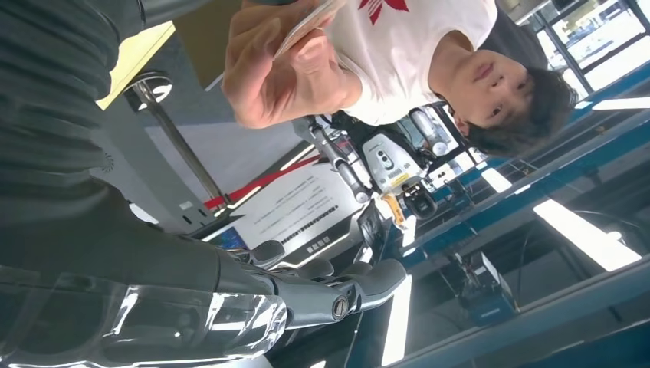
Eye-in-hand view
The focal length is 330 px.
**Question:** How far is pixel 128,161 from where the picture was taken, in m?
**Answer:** 1.512 metres

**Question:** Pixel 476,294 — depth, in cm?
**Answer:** 170.4 centimetres

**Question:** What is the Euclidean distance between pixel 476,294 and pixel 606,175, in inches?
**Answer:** 69.0 inches

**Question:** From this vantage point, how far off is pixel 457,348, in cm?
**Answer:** 181.2 centimetres

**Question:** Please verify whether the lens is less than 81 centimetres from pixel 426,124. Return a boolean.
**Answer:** false

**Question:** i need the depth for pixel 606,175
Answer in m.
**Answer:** 2.530 metres

